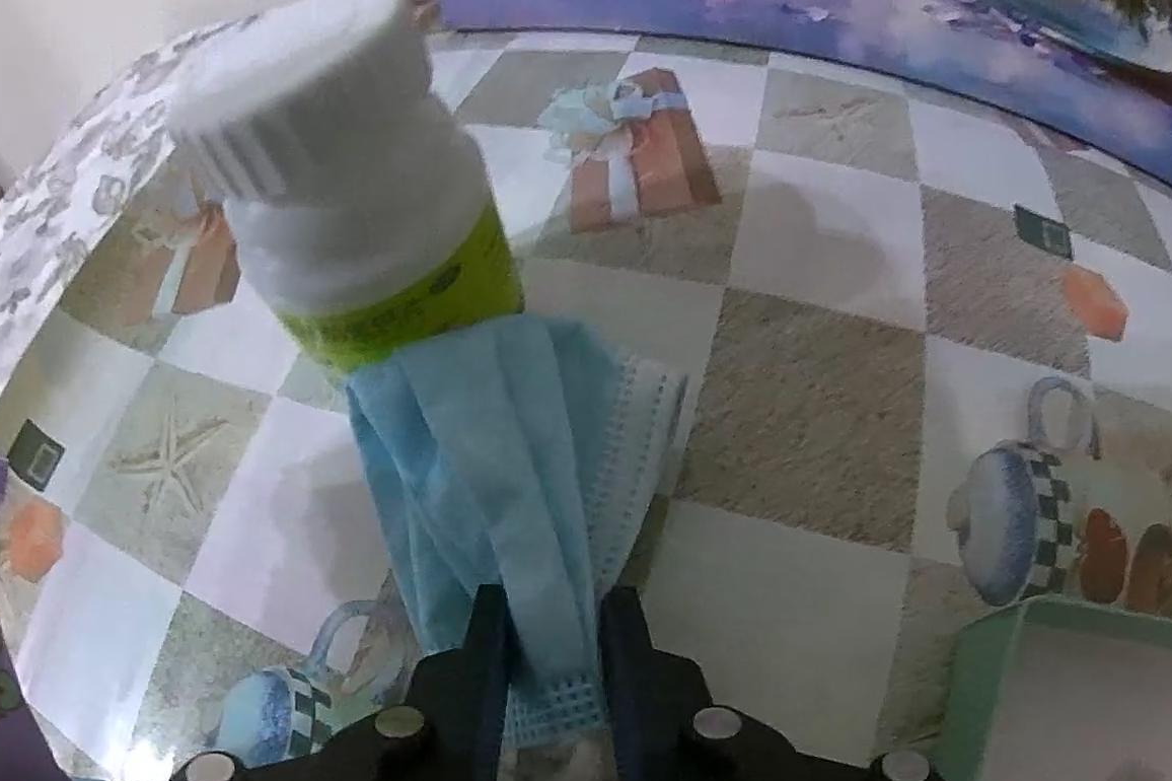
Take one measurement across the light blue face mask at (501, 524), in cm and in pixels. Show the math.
True size: about 5.6 cm
Edge pixels: (371, 494), (628, 554)
Apparent size = sqrt((628 - 371)^2 + (554 - 494)^2) = 264 px
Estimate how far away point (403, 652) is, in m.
0.140
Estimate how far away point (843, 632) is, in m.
0.125
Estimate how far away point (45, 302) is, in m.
0.243
